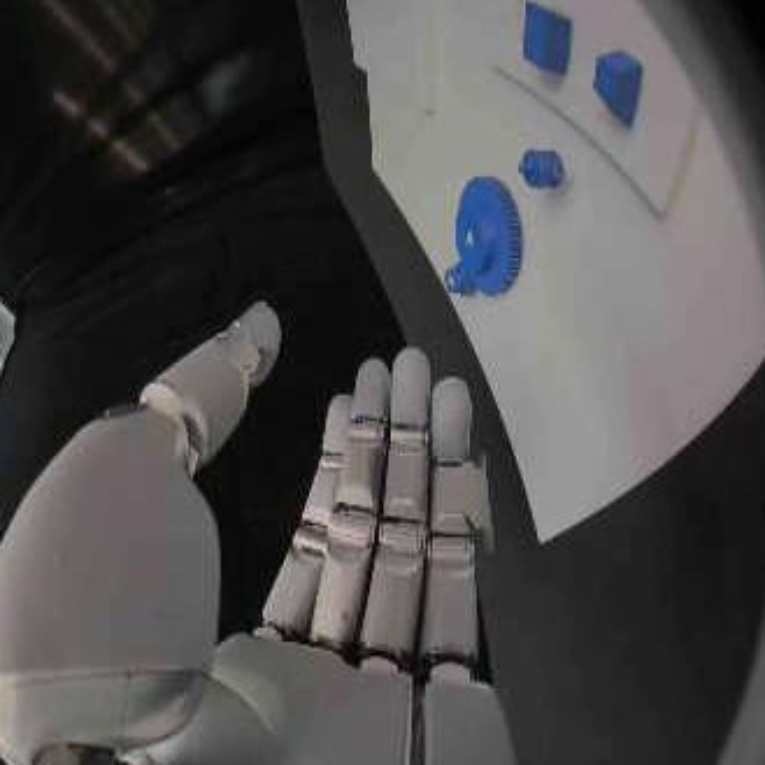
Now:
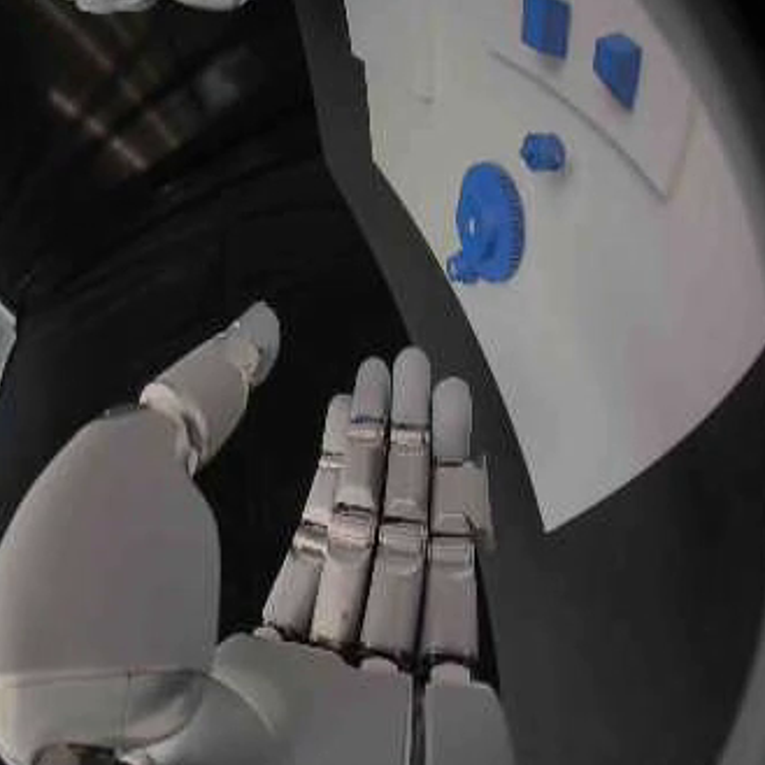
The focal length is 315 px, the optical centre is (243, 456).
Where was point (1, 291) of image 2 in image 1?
[0, 291]
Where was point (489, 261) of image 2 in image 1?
[487, 274]
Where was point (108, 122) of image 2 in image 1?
[111, 123]
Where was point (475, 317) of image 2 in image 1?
[473, 329]
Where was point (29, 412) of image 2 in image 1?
[27, 412]
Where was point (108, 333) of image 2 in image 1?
[107, 335]
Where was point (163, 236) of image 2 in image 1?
[164, 238]
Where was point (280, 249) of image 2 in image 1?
[280, 254]
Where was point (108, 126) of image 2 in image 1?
[110, 128]
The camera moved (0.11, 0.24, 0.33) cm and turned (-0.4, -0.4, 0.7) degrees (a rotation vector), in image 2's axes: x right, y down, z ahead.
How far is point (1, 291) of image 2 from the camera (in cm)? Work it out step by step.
In image 1: (0, 291)
Lens distortion: too large to triangulate
Depth ≈ 130.9 cm
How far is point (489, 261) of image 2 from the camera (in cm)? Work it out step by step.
In image 1: (487, 274)
Lens distortion: too large to triangulate
Depth ≈ 14.6 cm
